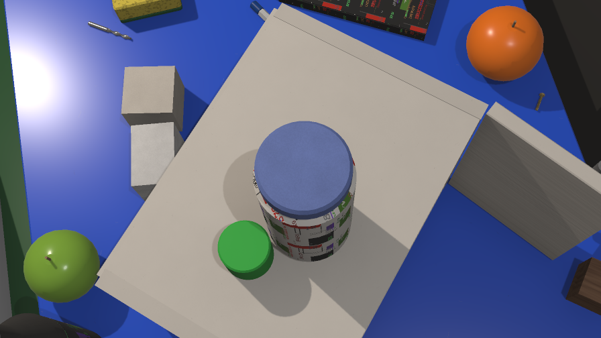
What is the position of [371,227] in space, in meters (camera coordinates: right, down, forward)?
(0.055, 0.045, 0.548)

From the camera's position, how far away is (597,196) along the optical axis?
1.825ft

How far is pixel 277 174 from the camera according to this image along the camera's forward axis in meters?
0.418

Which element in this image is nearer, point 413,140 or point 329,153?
point 329,153

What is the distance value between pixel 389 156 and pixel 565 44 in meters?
0.481

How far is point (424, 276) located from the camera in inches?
28.70

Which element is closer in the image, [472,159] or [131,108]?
[472,159]

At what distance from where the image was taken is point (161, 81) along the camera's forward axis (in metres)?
0.750

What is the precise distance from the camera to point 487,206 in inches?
28.80

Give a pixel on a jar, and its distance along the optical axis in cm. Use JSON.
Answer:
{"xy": [306, 189], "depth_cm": 41.5}

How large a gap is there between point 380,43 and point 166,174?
1.146 ft

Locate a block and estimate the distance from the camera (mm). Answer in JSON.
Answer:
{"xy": [152, 154], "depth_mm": 716}

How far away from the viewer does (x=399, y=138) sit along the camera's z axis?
22.42 inches

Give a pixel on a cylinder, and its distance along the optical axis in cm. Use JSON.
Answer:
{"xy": [245, 249], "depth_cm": 51.2}

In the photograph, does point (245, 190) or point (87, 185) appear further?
point (87, 185)

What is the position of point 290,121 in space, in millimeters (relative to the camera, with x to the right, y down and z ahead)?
(-8, -38, 578)

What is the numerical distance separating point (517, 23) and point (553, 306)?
0.290 metres

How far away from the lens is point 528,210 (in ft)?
2.194

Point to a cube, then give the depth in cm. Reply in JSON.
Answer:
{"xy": [153, 96], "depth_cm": 74.5}

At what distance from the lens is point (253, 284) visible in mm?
537

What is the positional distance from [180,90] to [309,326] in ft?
1.160
